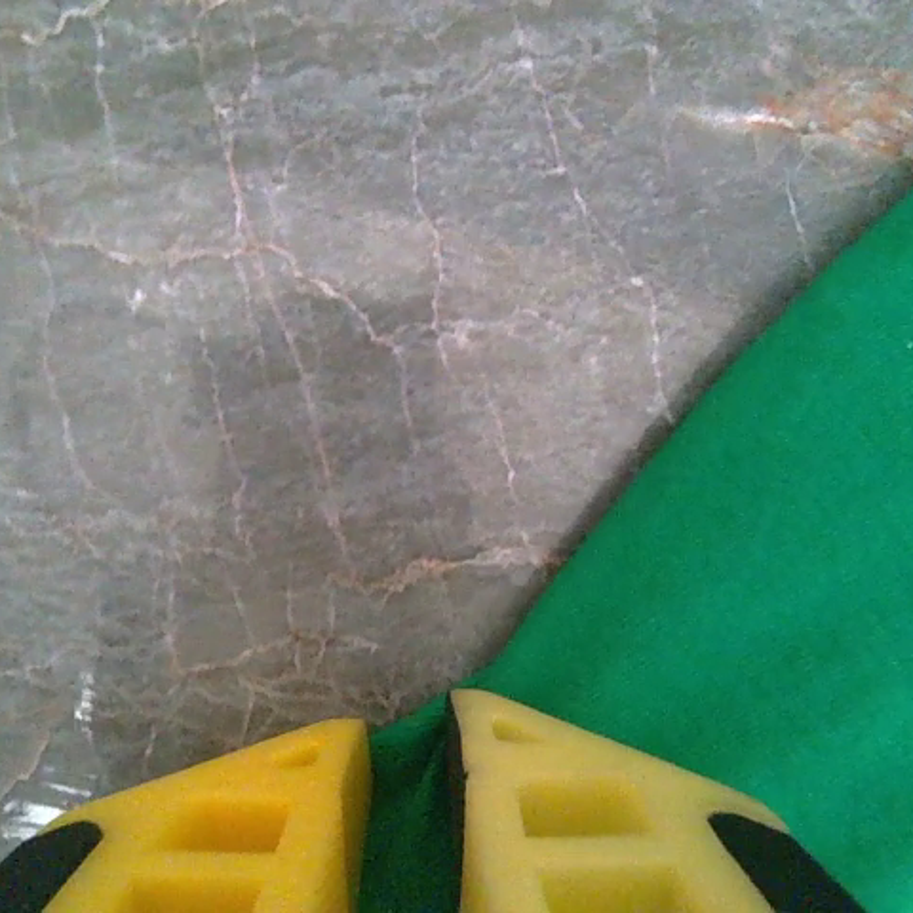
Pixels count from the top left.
[request] From the wrist camera view, how far is the green cloth at pixel (778,619) from the fingertips?
[reply] 4.9 centimeters
